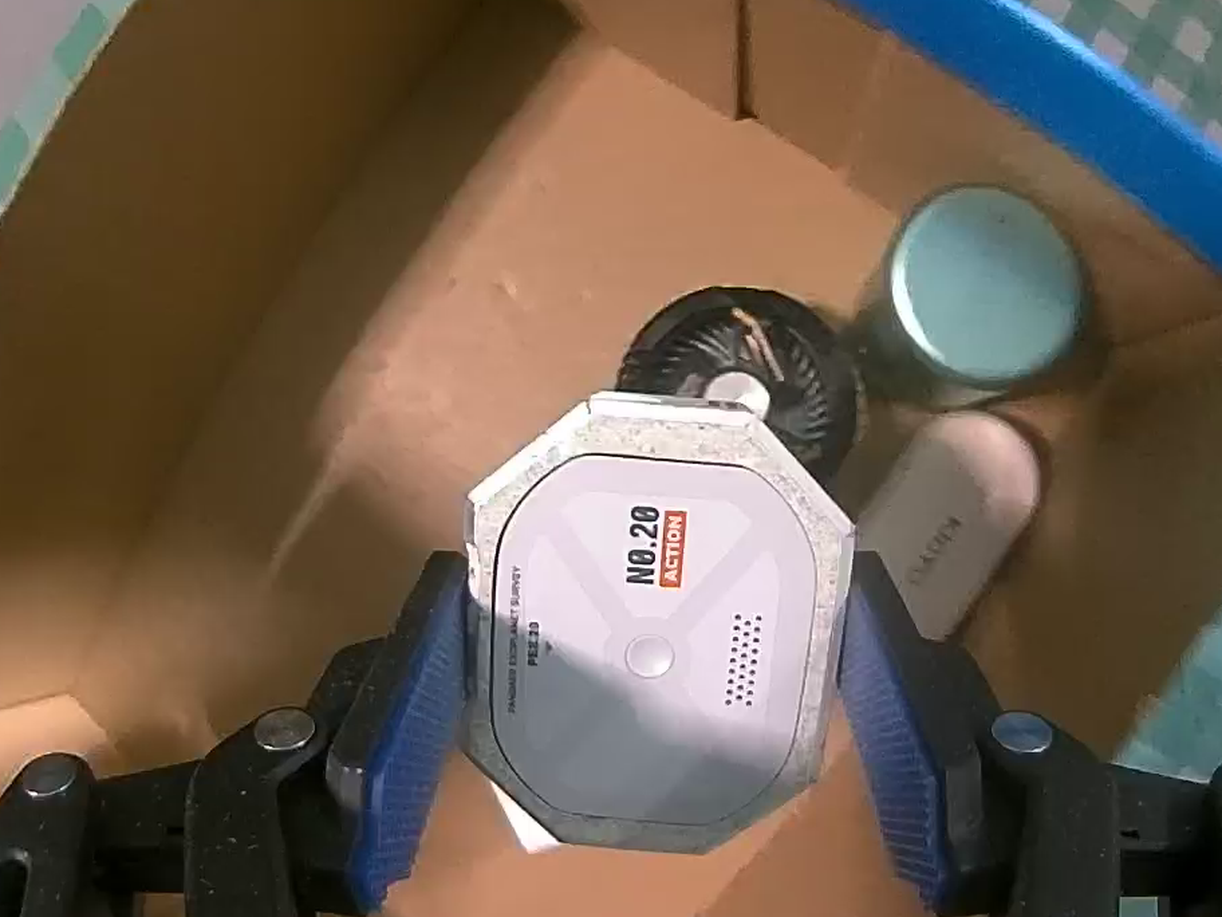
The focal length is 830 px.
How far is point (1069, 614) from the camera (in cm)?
14.0
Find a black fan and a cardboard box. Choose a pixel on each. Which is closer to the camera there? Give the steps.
Black fan: at (765, 353), depth ≈ 19.1 cm
Cardboard box: at (556, 69), depth ≈ 23.5 cm
Comparison: 19.1 < 23.5
Closer to the camera: black fan
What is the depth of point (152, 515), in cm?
23.3
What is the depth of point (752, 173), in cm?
22.6
